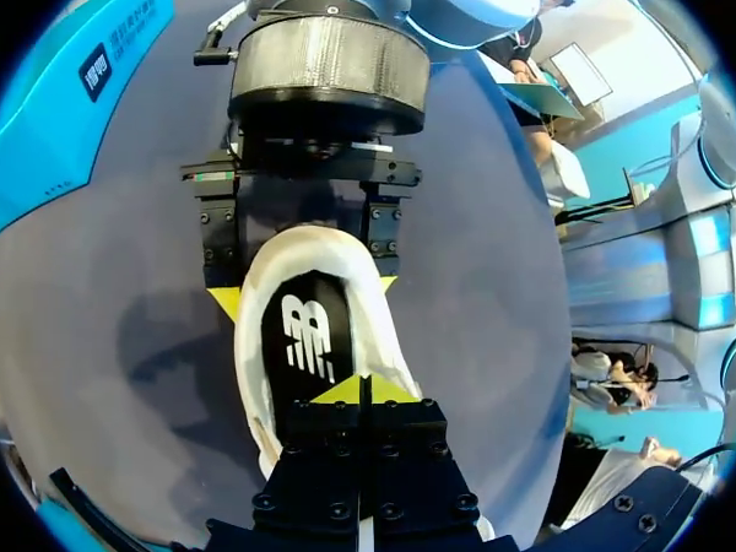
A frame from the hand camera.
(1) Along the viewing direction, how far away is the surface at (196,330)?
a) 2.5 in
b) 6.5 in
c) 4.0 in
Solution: b
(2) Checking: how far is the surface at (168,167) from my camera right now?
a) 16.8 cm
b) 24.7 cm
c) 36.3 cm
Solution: a
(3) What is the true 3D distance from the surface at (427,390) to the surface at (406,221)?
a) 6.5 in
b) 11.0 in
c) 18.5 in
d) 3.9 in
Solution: a
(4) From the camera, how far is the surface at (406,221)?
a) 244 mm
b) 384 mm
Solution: a
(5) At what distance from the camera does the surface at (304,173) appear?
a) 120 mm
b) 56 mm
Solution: a
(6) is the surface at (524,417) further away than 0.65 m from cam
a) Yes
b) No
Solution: b
